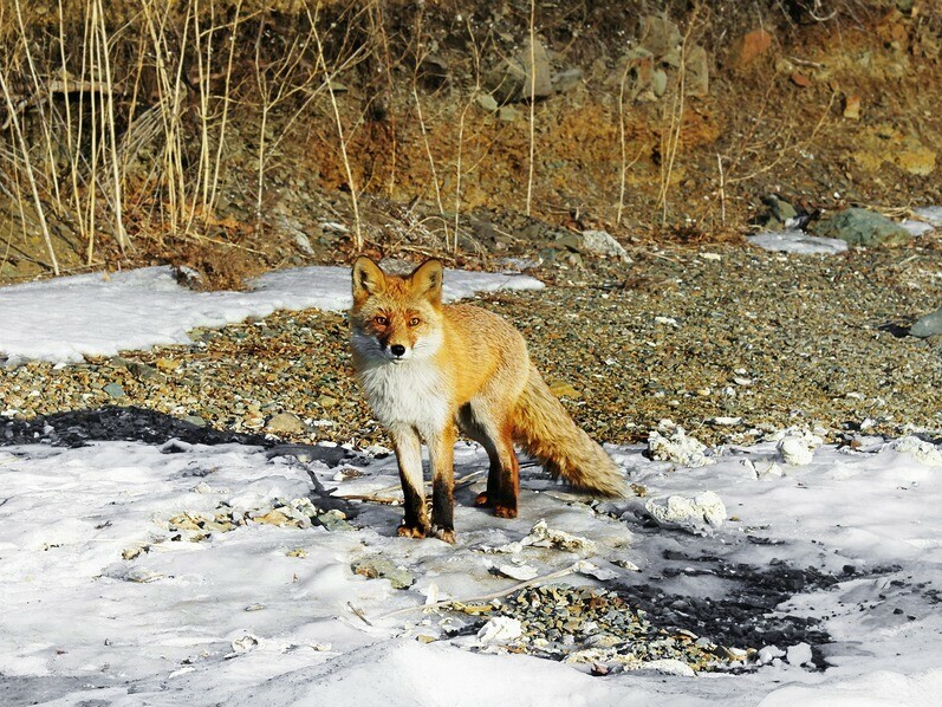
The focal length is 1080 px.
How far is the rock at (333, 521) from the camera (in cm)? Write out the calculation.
Edges: (316, 516), (354, 528)
Actual size ~ 17.8 cm
Size in the image = sqrt((354 - 316)**2 + (528 - 516)**2) = 40 px
Distance = focal length * actual size / size in the image = 1080 * 17.8 / 40 = 480.6 cm
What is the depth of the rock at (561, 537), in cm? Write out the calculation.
Edges: (521, 540), (594, 548)
Actual size ~ 31.2 cm
Size in the image = sqrt((594 - 521)**2 + (548 - 540)**2) = 73 px
Distance = focal length * actual size / size in the image = 1080 * 31.2 / 73 = 461.6 cm
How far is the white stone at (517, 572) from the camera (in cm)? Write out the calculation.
Edges: (492, 569), (537, 571)
Actual size ~ 17.8 cm
Size in the image = sqrt((537 - 492)**2 + (571 - 569)**2) = 45 px
Distance = focal length * actual size / size in the image = 1080 * 17.8 / 45 = 427.2 cm
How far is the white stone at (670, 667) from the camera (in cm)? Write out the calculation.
Edges: (638, 666), (696, 673)
Actual size ~ 18.5 cm
Size in the image = sqrt((696 - 638)**2 + (673 - 666)**2) = 58 px
Distance = focal length * actual size / size in the image = 1080 * 18.5 / 58 = 344.5 cm
